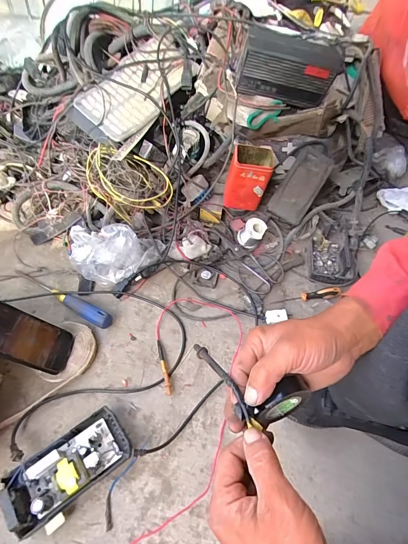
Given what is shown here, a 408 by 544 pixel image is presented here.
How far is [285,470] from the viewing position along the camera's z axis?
1.615 ft

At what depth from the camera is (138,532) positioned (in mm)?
437

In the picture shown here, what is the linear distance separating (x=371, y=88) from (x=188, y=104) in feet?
1.411

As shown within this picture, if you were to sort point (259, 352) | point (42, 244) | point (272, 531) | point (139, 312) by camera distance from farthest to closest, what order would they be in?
1. point (42, 244)
2. point (139, 312)
3. point (259, 352)
4. point (272, 531)

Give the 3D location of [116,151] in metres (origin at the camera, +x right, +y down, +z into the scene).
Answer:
(-0.187, -0.260, 0.669)

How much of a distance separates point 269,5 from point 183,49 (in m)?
0.208

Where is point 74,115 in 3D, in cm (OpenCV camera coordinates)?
(-27.8, -33.6, 66.9)

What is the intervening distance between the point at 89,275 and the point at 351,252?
60.3cm

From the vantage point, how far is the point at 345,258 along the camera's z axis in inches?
28.67

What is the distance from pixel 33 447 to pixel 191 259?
44.3cm

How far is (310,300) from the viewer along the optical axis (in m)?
0.679

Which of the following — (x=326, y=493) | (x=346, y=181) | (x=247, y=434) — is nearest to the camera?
(x=247, y=434)

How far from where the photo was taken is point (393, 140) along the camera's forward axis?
98.2 centimetres

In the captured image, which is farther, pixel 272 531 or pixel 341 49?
pixel 341 49

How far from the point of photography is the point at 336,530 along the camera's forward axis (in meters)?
0.450

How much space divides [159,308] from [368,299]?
0.422 metres

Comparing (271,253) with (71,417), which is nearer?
(71,417)

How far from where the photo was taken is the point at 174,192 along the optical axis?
754 millimetres

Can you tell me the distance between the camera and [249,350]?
32.7 centimetres

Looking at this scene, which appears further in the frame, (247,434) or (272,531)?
(247,434)

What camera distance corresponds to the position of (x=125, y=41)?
27.41 inches

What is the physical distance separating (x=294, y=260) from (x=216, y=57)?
0.491m

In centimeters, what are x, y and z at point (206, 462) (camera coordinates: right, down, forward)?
(0.3, 30.1, 49.3)
